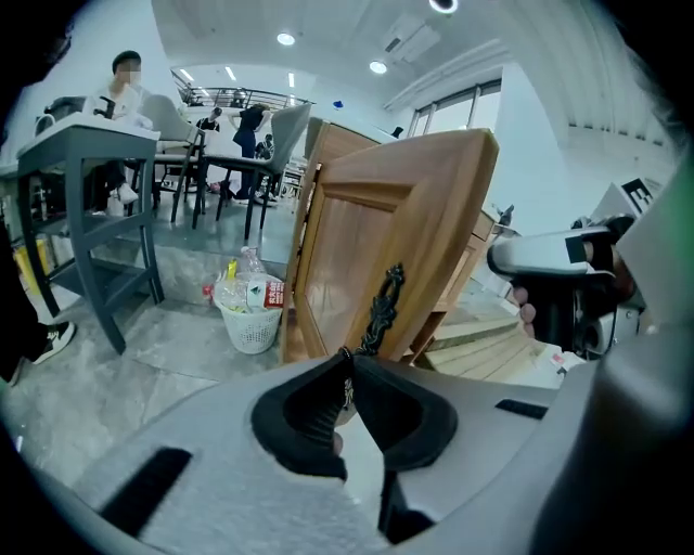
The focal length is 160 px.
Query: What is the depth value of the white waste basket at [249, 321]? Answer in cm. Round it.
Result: 48
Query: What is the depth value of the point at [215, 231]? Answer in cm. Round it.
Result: 79
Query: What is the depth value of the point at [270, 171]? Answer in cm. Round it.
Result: 79
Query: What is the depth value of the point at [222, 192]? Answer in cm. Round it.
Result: 90
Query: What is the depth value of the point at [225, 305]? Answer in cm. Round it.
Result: 43
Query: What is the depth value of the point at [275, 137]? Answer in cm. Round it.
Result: 59
